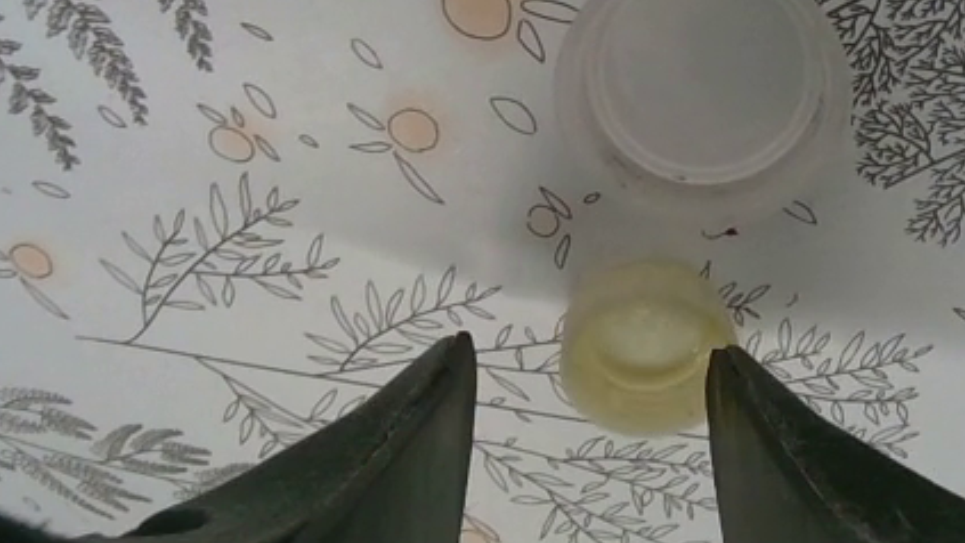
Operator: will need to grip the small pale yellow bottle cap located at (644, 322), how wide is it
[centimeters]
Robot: 2.9
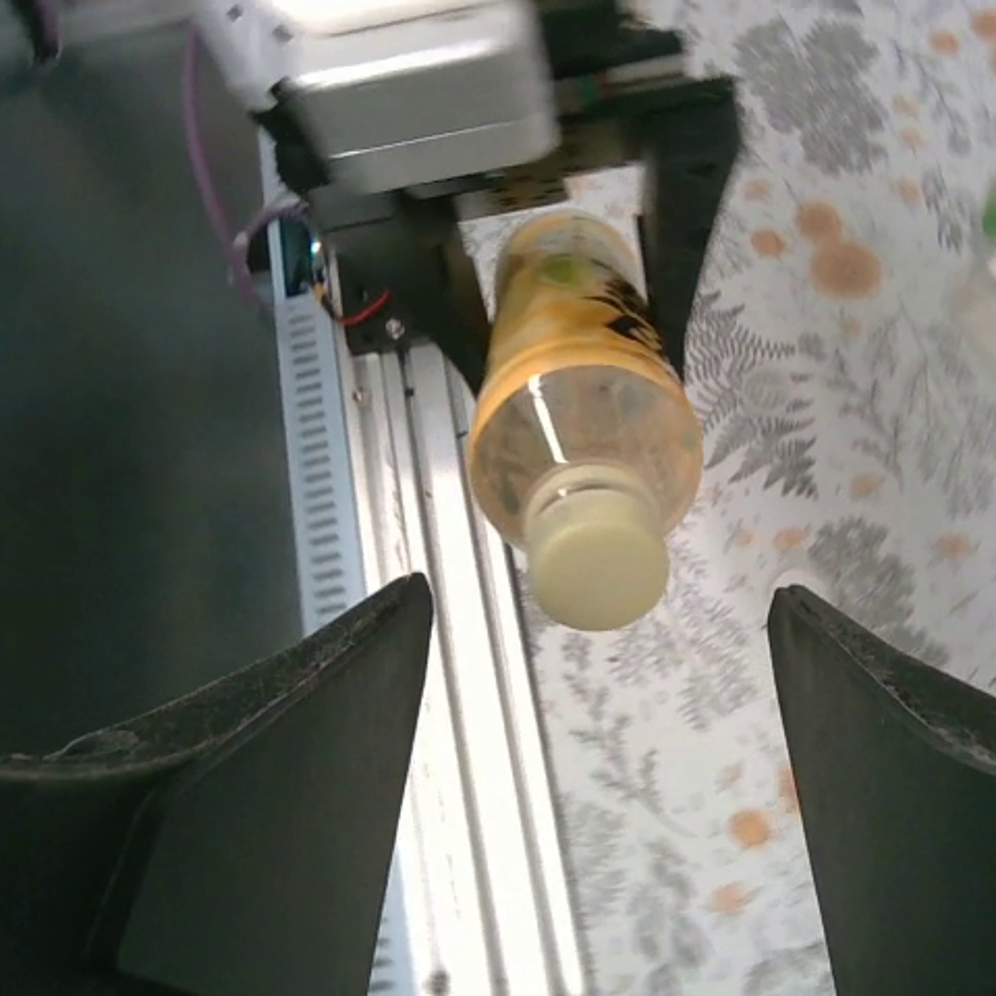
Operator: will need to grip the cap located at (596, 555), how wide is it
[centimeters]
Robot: 2.9
